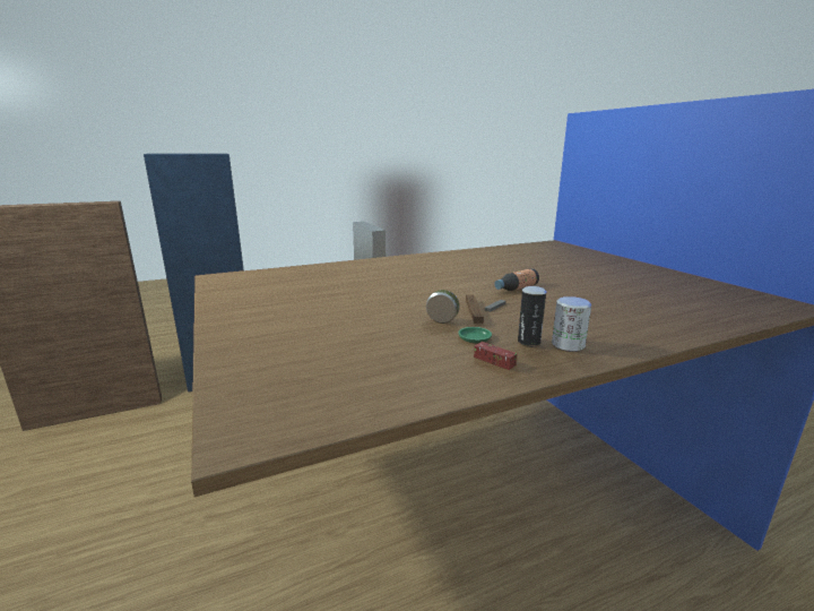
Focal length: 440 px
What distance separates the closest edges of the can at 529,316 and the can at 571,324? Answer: 2.5 cm
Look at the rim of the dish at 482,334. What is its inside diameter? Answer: 7.2 cm
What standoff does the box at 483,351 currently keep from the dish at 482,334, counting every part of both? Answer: 4.5 cm
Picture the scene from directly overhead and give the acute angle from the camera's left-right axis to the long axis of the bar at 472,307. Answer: 89°
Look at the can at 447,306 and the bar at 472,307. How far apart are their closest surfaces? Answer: 4.2 cm
